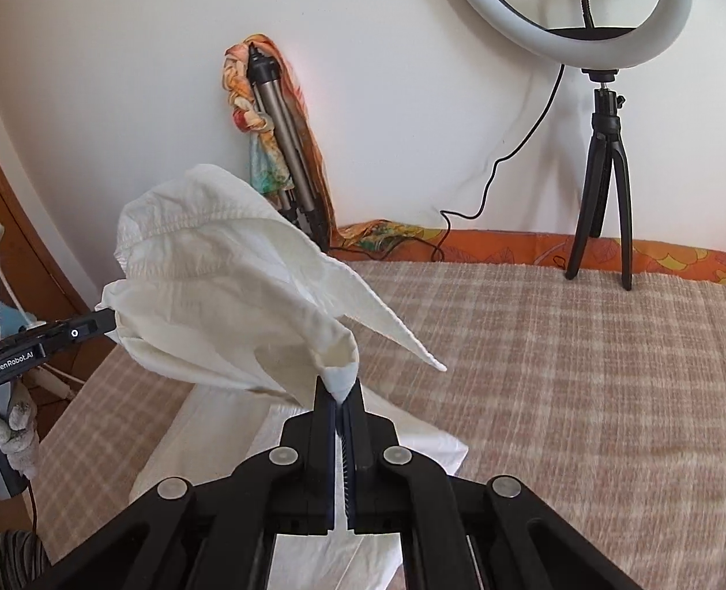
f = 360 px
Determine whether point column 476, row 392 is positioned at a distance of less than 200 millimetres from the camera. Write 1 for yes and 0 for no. 0
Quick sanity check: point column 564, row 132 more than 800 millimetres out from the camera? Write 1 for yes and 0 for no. 0
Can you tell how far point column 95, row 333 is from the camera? 209 millimetres
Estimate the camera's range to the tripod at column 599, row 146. 255 millimetres
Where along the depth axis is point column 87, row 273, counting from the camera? 1258 millimetres
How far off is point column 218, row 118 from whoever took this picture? 486 millimetres
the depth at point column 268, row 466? 72 millimetres
